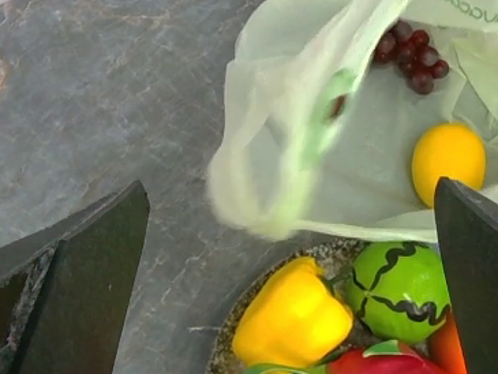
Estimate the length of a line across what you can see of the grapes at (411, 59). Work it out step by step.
True size ≈ 4.9 cm
Opposite edges: (401, 76), (427, 36)
Size in the image = √((427 - 401)² + (76 - 36)²) = 48 px
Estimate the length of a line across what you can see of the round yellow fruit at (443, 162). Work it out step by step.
True size ≈ 7.0 cm
Opposite edges: (413, 176), (483, 146)
Size in the image = √((483 - 413)² + (176 - 146)²) = 76 px
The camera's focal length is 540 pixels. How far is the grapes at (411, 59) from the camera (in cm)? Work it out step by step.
Distance from the camera = focal length · true size / size in the image = 540 · 4.9 / 48 = 55.1 cm
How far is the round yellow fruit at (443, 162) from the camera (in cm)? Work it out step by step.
Distance from the camera = focal length · true size / size in the image = 540 · 7.0 / 76 = 49.7 cm
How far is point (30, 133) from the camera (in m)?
0.483
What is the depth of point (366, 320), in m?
0.404
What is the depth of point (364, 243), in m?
0.471
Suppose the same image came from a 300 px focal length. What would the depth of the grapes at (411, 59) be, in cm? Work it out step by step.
Distance from the camera = focal length · true size / size in the image = 300 · 4.9 / 48 = 30.6 cm
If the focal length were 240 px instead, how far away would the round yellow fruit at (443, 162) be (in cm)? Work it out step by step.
Distance from the camera = focal length · true size / size in the image = 240 · 7.0 / 76 = 22.1 cm
